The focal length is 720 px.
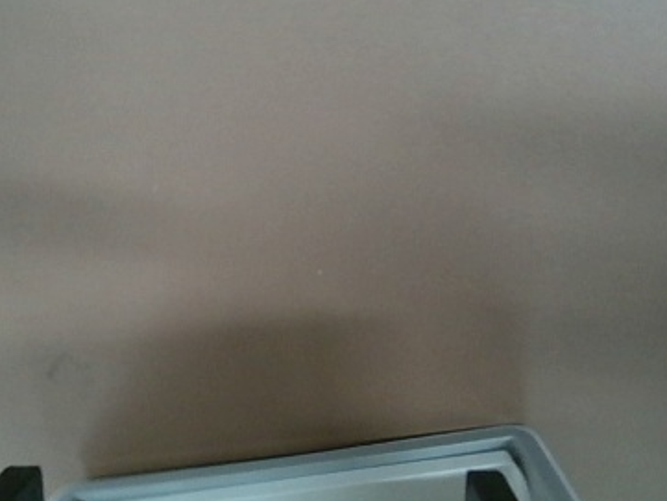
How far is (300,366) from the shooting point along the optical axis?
407mm

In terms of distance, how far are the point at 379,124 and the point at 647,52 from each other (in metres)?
0.135

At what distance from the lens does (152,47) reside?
335mm

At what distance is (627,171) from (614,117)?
0.030 meters

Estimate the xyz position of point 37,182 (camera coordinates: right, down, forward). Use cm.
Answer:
(-15.0, -3.5, 35.5)

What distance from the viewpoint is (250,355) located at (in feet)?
1.320

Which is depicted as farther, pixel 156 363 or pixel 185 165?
pixel 156 363

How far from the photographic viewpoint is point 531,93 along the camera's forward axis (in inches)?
14.10

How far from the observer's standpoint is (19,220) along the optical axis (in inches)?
14.26

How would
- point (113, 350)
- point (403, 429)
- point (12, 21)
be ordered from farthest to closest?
1. point (403, 429)
2. point (113, 350)
3. point (12, 21)

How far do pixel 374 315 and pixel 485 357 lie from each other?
0.232ft

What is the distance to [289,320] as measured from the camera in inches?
15.57

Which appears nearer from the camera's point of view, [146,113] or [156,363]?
[146,113]

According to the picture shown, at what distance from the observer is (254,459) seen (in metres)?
0.429

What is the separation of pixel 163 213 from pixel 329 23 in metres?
0.127

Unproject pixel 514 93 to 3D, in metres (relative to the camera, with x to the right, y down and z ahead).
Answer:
(0.089, -0.078, 0.357)

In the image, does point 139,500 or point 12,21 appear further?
point 139,500

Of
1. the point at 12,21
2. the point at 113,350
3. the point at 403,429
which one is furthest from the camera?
the point at 403,429

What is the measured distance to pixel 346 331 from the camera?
0.401m

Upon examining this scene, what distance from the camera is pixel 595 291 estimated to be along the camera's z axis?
40.3 cm

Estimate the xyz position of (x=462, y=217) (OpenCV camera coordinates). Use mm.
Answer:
(67, -18, 380)

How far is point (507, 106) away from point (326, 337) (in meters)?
0.156
